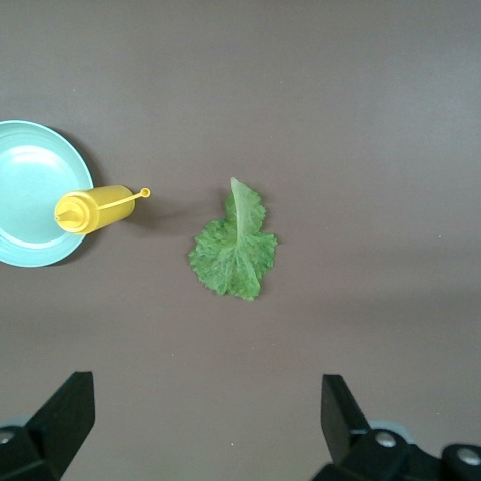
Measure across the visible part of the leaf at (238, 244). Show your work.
Real span ≈ 14.0 cm
Opposite edges: (212, 289), (262, 207)
Span in pixels = √((262 − 212)² + (289 − 207)²) = 96 px
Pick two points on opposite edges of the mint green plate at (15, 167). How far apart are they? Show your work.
Real span ≈ 19.7 cm
Opposite edges: (7, 262), (32, 123)
Span in pixels = √((32 − 7)² + (262 − 123)²) = 141 px
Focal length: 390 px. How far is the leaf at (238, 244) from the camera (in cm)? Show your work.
Distance from the camera = focal length × real span ÷ span in pixels = 390 × 14.0 ÷ 96 = 56.9 cm
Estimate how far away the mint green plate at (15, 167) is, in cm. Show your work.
Distance from the camera = focal length × real span ÷ span in pixels = 390 × 19.7 ÷ 141 = 54.5 cm
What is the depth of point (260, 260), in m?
0.555
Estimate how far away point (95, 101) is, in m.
0.523
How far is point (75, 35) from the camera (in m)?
0.507
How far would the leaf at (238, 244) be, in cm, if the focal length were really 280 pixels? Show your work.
Distance from the camera = focal length × real span ÷ span in pixels = 280 × 14.0 ÷ 96 = 40.8 cm
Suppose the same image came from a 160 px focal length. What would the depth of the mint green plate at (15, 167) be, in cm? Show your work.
Distance from the camera = focal length × real span ÷ span in pixels = 160 × 19.7 ÷ 141 = 22.4 cm
